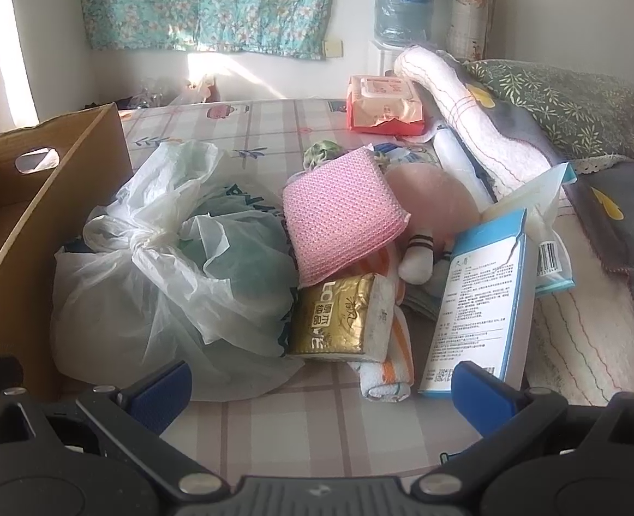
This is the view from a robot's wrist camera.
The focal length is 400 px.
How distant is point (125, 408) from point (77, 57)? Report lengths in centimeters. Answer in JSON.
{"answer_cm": 217.7}

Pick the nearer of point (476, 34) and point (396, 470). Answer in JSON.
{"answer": "point (396, 470)"}

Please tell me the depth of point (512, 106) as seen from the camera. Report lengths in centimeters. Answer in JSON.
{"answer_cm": 48.9}

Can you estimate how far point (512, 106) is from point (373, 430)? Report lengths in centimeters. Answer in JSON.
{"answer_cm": 45.5}

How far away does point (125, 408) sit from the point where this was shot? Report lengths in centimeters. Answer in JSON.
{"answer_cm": 8.6}

